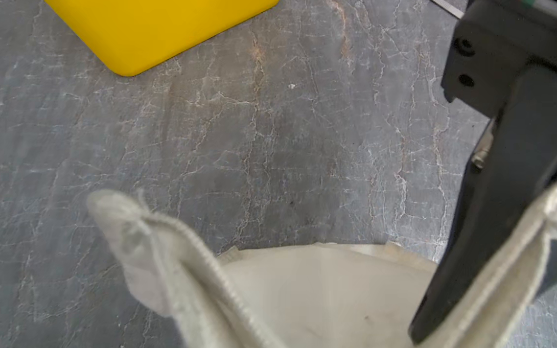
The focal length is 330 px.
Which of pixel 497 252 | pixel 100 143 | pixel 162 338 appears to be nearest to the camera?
pixel 497 252

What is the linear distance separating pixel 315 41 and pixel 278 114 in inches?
3.42

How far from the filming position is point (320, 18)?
34.3cm

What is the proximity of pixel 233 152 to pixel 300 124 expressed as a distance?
0.223ft

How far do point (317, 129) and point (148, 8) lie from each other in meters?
0.173

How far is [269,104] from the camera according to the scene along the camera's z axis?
1.057 feet

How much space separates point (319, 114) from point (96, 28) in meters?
0.196

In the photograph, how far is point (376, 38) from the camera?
332mm

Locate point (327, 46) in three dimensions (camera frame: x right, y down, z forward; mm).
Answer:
(54, -125, 333)

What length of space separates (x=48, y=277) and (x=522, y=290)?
0.339 m

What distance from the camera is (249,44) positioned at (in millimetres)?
340

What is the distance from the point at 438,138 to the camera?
0.296 m

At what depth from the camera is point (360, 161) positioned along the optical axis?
0.982 ft

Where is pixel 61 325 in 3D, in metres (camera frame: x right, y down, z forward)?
(-0.165, 0.110, 0.294)

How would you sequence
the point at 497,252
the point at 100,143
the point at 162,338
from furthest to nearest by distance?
the point at 100,143 → the point at 162,338 → the point at 497,252

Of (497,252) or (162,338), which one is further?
(162,338)

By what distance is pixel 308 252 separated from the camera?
28.3 cm

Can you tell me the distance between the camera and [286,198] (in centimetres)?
29.9

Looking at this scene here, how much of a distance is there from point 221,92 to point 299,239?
0.502 ft

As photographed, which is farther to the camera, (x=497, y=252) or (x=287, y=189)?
(x=287, y=189)

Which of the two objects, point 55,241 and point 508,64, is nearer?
point 508,64

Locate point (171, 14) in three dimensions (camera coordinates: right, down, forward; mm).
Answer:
(-92, -133, 304)

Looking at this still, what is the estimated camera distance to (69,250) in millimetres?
307
